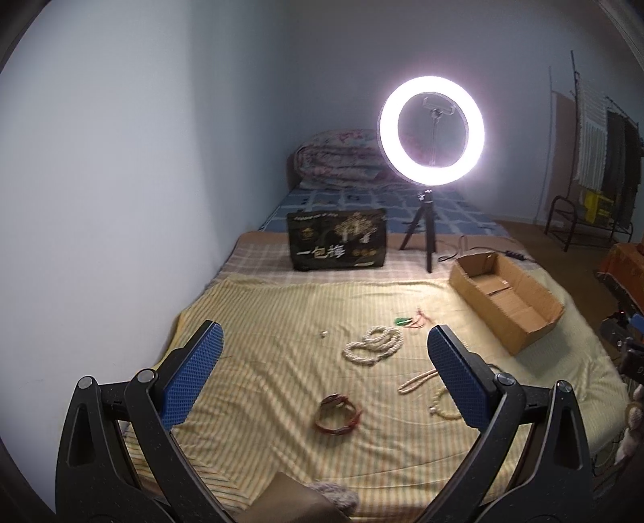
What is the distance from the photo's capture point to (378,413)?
0.289 meters

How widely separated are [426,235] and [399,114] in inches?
12.04

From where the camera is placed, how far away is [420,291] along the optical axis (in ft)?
1.692

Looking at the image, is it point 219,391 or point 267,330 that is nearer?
point 219,391

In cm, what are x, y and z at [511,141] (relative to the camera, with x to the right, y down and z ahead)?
(156.3, -92.8, 144.9)

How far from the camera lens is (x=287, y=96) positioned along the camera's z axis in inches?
46.61

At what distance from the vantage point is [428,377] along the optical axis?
327 millimetres

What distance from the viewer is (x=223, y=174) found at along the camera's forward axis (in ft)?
2.057

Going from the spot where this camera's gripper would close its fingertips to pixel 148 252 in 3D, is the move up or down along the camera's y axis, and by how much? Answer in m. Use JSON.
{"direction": "up", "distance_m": 0.037}

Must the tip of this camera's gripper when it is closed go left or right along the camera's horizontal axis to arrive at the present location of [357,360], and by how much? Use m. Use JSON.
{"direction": "right", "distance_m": 0.057}

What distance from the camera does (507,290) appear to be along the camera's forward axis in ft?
1.575

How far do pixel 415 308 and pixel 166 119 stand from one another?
0.628 meters

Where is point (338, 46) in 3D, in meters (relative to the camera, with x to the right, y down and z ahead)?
(0.112, -1.461, 1.295)

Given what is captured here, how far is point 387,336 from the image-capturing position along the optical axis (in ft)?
1.366

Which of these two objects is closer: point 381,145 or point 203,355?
point 203,355

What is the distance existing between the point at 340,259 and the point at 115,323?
1.646 feet

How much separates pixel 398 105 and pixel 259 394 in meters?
0.595

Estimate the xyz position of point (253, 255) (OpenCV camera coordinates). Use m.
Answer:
(-0.195, 0.005, 0.685)

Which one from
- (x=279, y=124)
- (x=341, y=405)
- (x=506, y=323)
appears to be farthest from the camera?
(x=279, y=124)

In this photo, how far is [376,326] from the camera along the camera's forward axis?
433 millimetres

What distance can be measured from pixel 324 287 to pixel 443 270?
31.7 cm

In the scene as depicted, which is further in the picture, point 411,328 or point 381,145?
point 381,145

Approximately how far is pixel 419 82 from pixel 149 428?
60.1 cm

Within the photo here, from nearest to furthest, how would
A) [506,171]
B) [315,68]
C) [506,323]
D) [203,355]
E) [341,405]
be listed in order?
[203,355], [341,405], [506,323], [315,68], [506,171]

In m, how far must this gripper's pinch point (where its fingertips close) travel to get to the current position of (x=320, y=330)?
0.321

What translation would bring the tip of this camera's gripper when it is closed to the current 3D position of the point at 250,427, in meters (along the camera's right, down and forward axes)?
(-0.098, 0.205, 0.138)

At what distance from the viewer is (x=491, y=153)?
1.545 m
